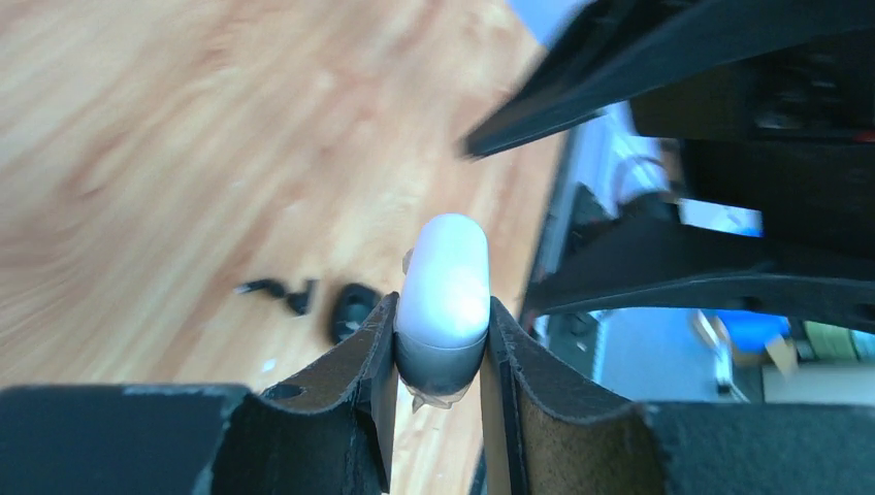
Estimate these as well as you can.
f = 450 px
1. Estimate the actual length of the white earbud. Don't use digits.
six centimetres
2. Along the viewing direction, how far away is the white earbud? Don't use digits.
eleven centimetres
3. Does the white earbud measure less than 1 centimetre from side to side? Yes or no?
no
